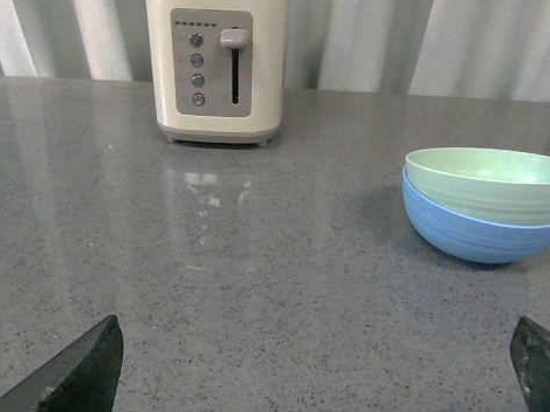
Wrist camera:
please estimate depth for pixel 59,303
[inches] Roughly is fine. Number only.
12

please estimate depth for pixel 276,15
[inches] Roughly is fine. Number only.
19

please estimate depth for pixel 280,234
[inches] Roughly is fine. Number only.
16

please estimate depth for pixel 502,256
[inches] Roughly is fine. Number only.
14

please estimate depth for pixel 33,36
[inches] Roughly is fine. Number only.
31

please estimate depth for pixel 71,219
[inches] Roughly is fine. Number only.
16

